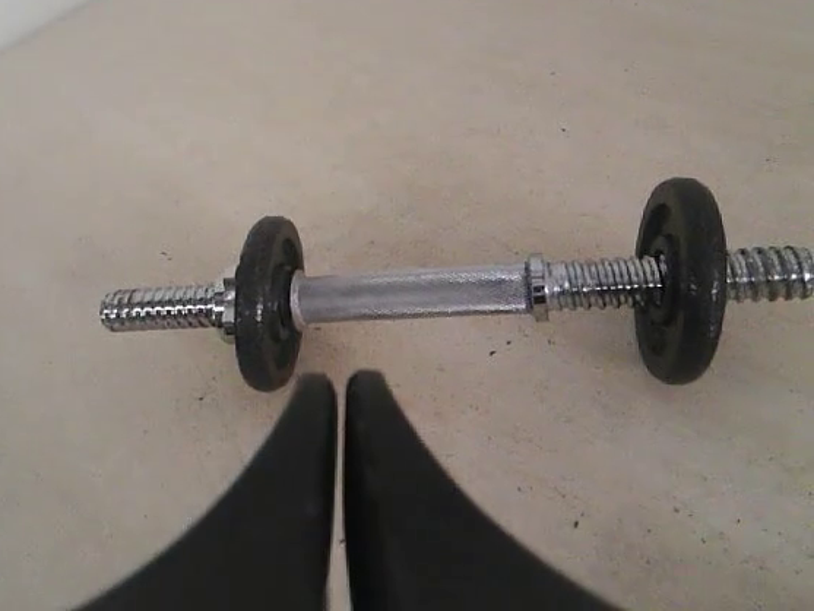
(1) Estimate the distance between the fingertips and the dumbbell bar at (683, 275).
A: 5.1 in
B: 8.5 in
Solution: B: 8.5 in
